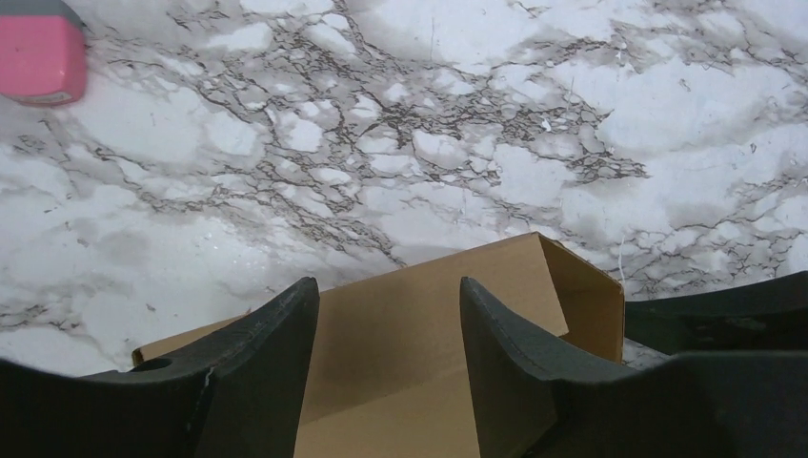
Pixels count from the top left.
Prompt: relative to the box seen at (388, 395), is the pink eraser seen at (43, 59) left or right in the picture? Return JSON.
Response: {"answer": "left"}

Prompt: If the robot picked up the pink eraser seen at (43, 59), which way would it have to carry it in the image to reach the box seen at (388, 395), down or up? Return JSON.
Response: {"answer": "down"}

